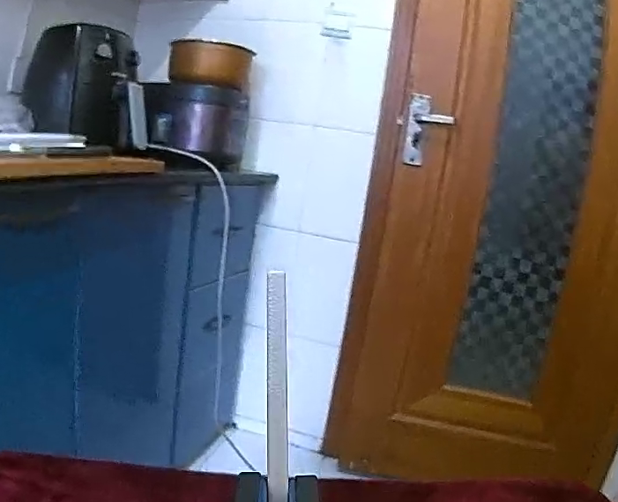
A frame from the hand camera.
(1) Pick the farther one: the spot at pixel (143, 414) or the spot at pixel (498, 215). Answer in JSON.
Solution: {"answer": "spot at pixel (498, 215)"}
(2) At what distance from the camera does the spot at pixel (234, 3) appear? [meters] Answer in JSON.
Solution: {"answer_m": 1.48}
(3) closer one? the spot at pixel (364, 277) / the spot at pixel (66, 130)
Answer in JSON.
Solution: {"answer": "spot at pixel (66, 130)"}
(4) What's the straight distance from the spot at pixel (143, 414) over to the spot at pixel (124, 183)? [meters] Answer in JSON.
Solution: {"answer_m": 0.50}
